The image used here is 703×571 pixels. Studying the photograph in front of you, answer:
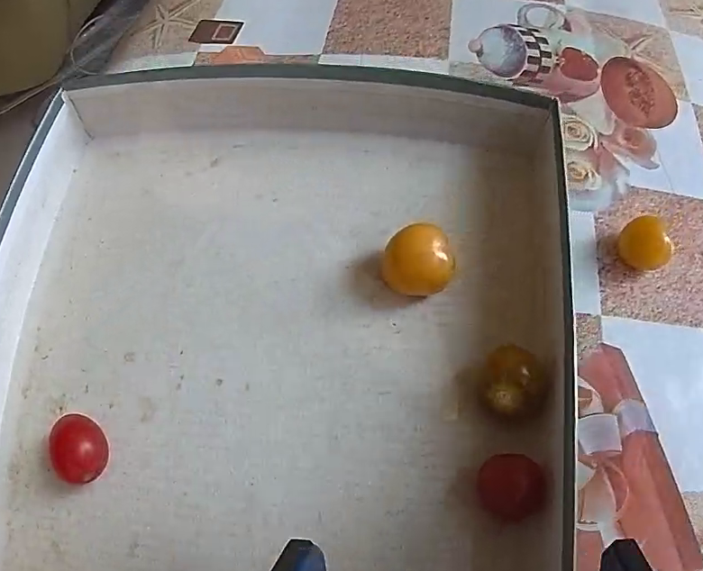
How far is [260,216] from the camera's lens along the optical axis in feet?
0.70

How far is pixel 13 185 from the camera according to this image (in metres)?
0.19

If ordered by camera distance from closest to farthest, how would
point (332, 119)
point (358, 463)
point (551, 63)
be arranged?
point (358, 463)
point (332, 119)
point (551, 63)

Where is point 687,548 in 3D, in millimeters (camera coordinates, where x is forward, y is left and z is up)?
(154, -118, -90)

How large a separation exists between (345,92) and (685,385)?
0.574ft

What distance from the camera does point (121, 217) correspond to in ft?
0.72

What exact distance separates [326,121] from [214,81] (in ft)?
0.17

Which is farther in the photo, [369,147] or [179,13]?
[179,13]

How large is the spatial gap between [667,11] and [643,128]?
12.2 centimetres

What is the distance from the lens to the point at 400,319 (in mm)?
194

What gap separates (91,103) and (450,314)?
0.601ft

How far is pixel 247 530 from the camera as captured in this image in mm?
164

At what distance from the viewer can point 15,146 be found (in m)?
1.04

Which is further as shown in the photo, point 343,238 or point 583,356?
point 343,238

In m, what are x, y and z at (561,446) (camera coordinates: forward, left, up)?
(0.146, -0.060, -0.045)

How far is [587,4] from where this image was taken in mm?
280

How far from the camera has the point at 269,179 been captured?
223 millimetres

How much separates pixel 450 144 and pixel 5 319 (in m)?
0.19

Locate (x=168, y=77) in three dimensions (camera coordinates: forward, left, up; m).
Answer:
(0.213, 0.078, 0.089)

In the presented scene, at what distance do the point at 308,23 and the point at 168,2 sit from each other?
9.3 centimetres

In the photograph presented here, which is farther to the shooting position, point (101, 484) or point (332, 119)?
point (332, 119)

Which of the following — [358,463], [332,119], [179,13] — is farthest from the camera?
[179,13]

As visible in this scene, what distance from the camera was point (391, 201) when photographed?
216mm
